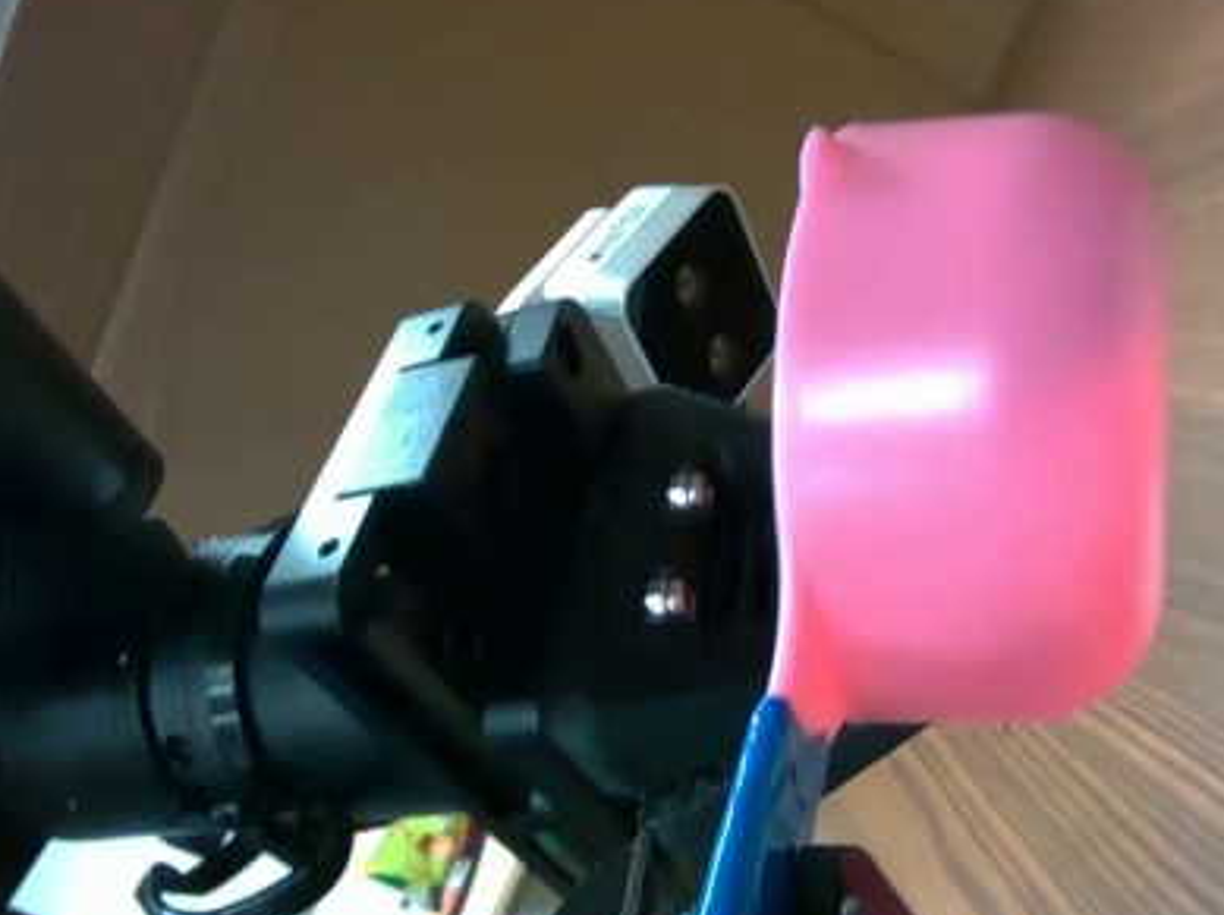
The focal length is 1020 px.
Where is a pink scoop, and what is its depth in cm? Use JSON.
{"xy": [973, 290], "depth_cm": 9.9}
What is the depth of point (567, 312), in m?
0.163
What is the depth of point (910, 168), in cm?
10.7
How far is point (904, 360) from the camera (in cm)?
10.0
